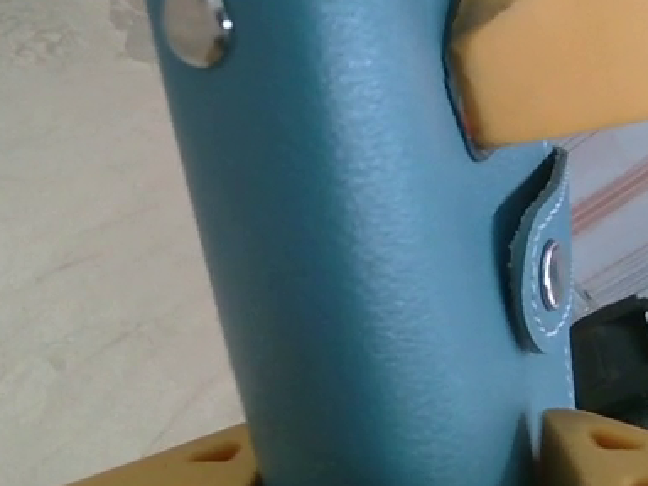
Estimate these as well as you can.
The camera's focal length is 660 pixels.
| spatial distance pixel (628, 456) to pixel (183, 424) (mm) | 289 |
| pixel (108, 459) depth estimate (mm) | 305 |
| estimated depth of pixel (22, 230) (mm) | 335 |
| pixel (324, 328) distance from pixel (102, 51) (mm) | 420 |
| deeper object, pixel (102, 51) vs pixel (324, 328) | pixel (102, 51) |
